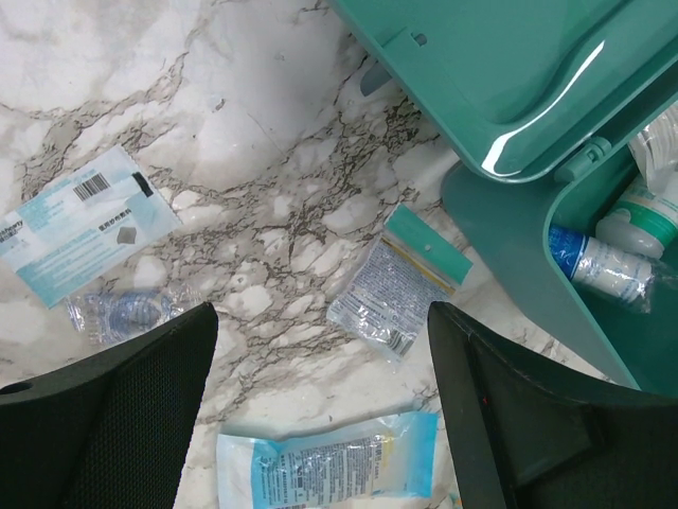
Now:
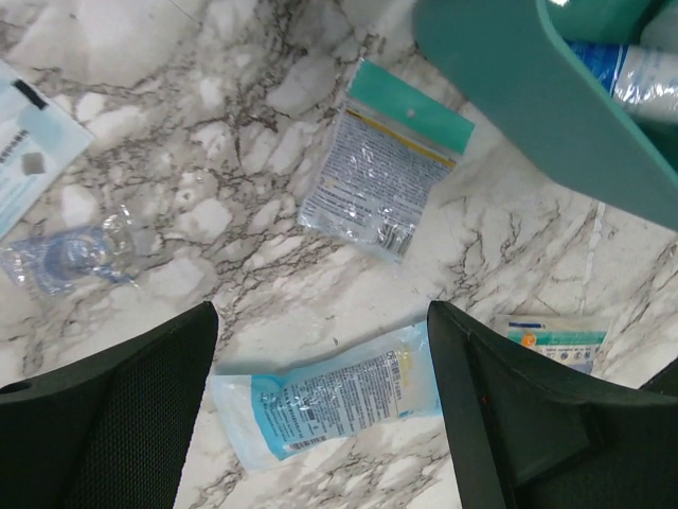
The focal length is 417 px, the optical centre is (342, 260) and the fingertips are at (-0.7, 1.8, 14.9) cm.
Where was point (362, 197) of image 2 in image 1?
[381, 306]
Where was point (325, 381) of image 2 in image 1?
[319, 453]
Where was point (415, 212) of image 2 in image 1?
[419, 324]
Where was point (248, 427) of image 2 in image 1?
[240, 487]
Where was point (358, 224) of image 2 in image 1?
[374, 326]
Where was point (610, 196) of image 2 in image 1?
[562, 338]
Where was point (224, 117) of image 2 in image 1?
[286, 226]
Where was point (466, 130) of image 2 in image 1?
[466, 267]
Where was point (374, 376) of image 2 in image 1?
[360, 455]
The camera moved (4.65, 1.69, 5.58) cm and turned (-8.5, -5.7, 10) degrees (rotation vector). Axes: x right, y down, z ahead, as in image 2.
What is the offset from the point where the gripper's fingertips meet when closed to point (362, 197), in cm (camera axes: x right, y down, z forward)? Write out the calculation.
Same point in image 1: (381, 306)
Lens distortion: small
With the camera's turn undone = (381, 306) rotated by (8.5, 5.7, -10) degrees = (425, 233)
Disparity in x = 425 - 362 = 63 px
Pixels from centre = 425 - 342 = 83 px
Depth = (focal length * move right - pixels from centre * move ahead) / disparity = (417 * 4.65 - 83 * 5.58) / 63 = (1939.05 - 463.14) / 63 = 1475.91 / 63 = 23.4 cm
Right of the camera = (x - centre x) * depth / focal length = (362 - 342) * 23.4 / 417 = 1.1 cm
Down from the camera = (y - centre y) * depth / focal length = (197 - 260) * 23.4 / 417 = -3.5 cm
Offset = (right, down, depth) - fingertips = (1.1, -3.5, 23.4) - (-0.7, 1.8, 14.9) = (1.8, -5.3, 8.5) cm
Between the fingers? no
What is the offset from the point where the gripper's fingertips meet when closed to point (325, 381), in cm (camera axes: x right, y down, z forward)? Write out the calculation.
Same point in image 1: (319, 453)
Lens distortion: small
With the camera's turn undone = (319, 453) rotated by (8.5, 5.7, -10) degrees = (387, 380)
Disparity in x = 387 - 325 = 62 px
Pixels from centre = 387 - 342 = 45 px
Depth = (focal length * move right - pixels from centre * move ahead) / disparity = (417 * 4.65 - 45 * 5.58) / 62 = (1939.05 - 251.1) / 62 = 1687.95 / 62 = 27.2 cm
Right of the camera = (x - centre x) * depth / focal length = (325 - 342) * 27.2 / 417 = -1.1 cm
Down from the camera = (y - centre y) * depth / focal length = (381 - 260) * 27.2 / 417 = 7.9 cm
Offset = (right, down, depth) - fingertips = (-1.1, 7.9, 27.2) - (-0.7, 1.8, 14.9) = (-0.4, 6.1, 12.3) cm
Between the fingers? no
